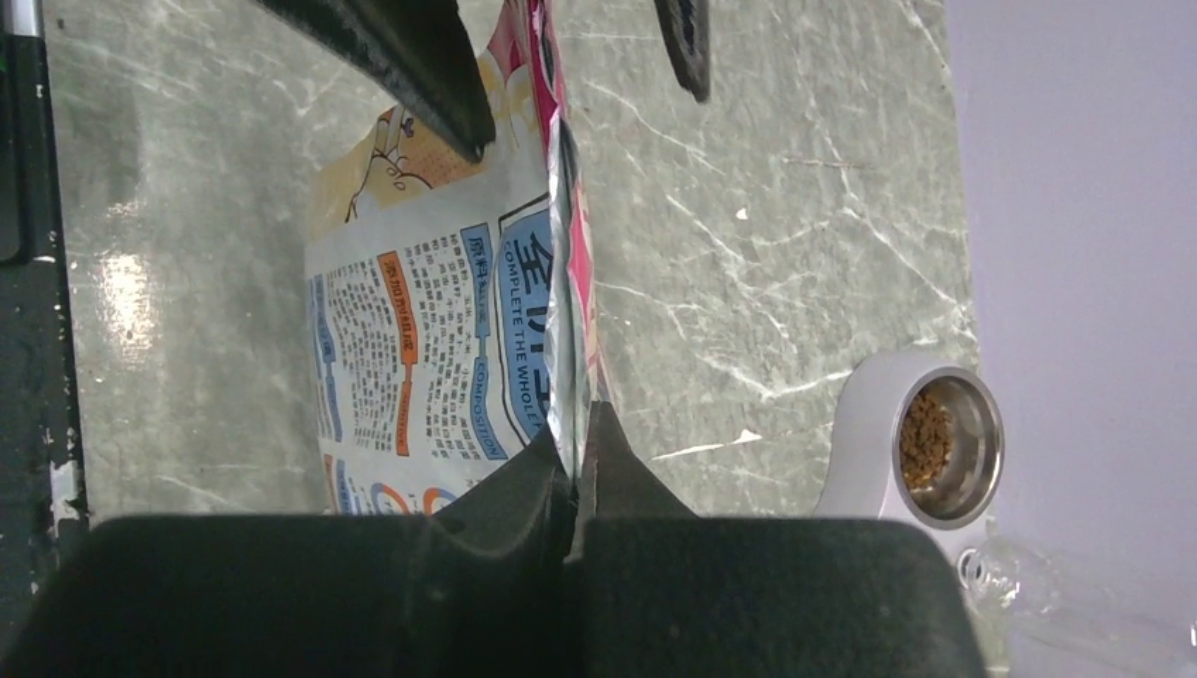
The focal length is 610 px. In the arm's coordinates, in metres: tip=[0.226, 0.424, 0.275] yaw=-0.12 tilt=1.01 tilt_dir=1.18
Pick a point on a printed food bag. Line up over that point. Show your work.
Printed food bag: at (446, 257)
Where the gripper would land: (436, 396)
Offset right in the image ≈ -0.028 m
Offset up in the image ≈ 0.044 m
Image right, in the arm's axes = (cos(yaw), sin(yaw)) = (cos(-0.12), sin(-0.12)) = (0.993, -0.120)
Image up, in the arm's axes = (-sin(yaw), cos(yaw)) = (0.120, 0.993)
Move = offset right × image right + offset up × image up = -0.028 × (0.993, -0.120) + 0.044 × (0.120, 0.993) = (-0.023, 0.047) m
Goal = tip + move = (0.226, 0.424) + (-0.023, 0.047) = (0.203, 0.471) m
Distance to move = √((-0.023)² + 0.047²) = 0.052 m
Lined up before moving (within 0.02 m)? 0.052 ≥ 0.02, so no
